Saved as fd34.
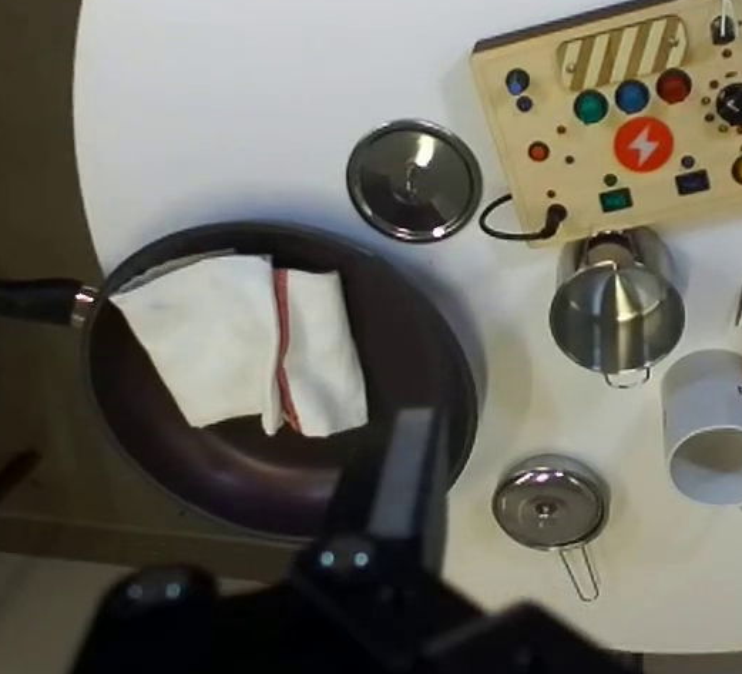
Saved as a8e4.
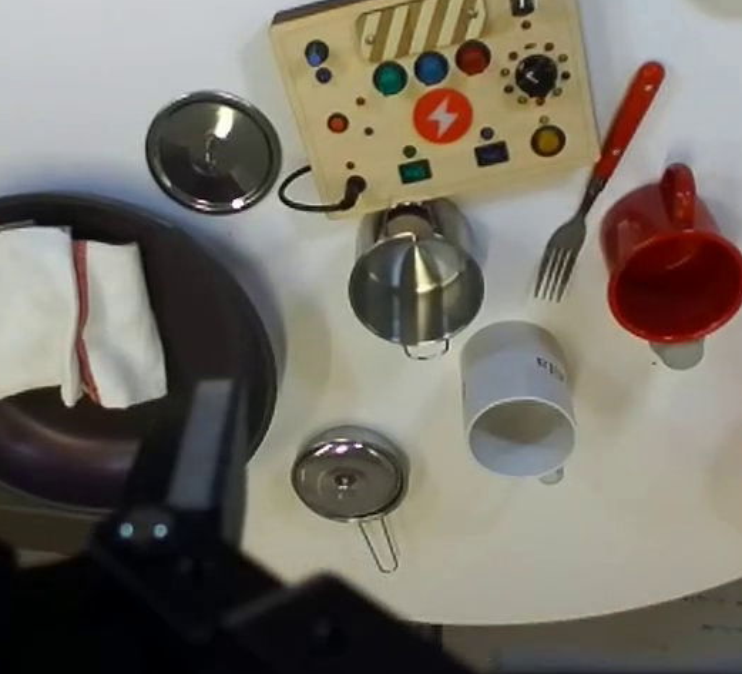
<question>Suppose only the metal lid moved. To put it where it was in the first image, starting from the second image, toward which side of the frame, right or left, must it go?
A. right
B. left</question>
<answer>A.</answer>
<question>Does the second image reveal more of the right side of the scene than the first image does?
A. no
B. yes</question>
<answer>B.</answer>
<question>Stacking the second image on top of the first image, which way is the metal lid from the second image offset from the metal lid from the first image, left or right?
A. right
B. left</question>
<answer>B.</answer>
